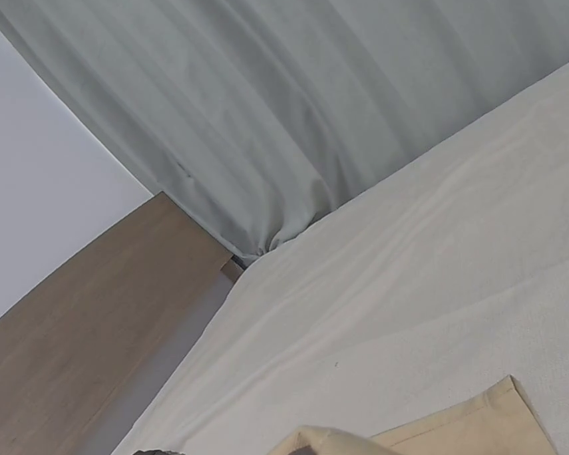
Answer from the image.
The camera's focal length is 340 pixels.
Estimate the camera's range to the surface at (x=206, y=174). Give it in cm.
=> 129.6
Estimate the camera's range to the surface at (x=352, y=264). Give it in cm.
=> 62.2
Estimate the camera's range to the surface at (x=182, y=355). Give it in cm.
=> 109.9
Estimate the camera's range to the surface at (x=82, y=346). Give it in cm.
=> 90.8
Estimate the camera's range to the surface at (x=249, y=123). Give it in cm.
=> 112.9
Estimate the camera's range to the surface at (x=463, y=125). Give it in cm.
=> 86.2
